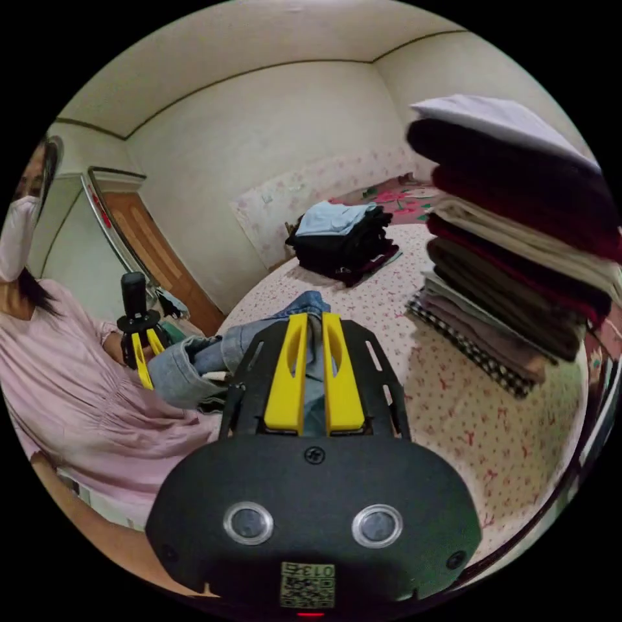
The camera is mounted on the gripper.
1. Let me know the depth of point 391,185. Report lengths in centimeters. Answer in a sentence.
From the viewpoint of this photo, point 391,185 is 242.4 cm away.
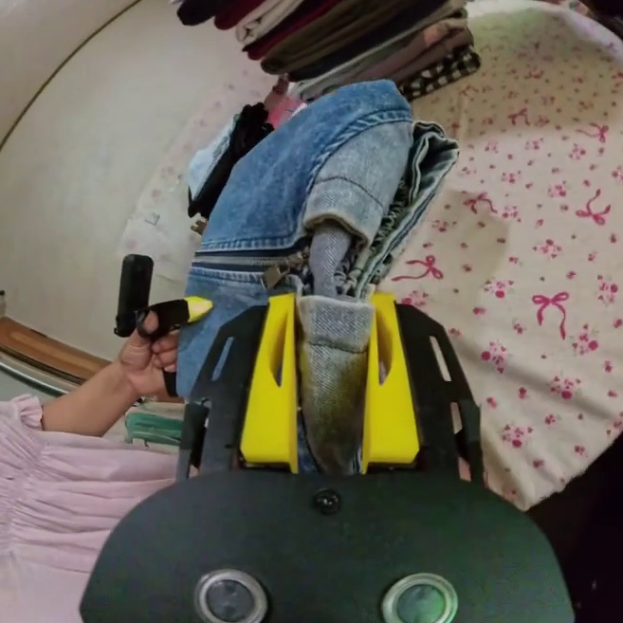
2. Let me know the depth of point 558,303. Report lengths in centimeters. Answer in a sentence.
From the viewpoint of this photo, point 558,303 is 17.3 cm away.
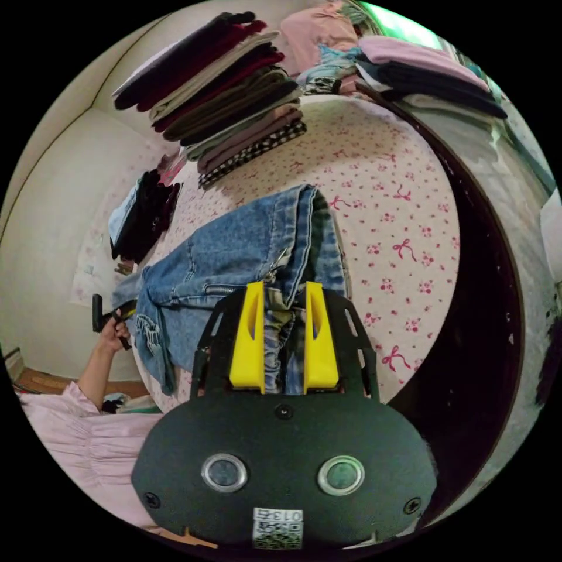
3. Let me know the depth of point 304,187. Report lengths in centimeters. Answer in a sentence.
From the viewpoint of this photo, point 304,187 is 24.3 cm away.
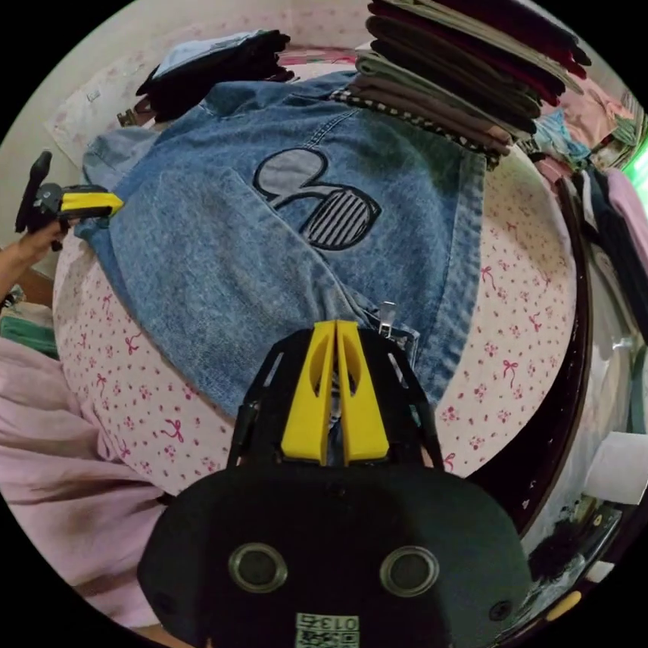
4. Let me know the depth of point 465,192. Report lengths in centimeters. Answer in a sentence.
From the viewpoint of this photo, point 465,192 is 26.4 cm away.
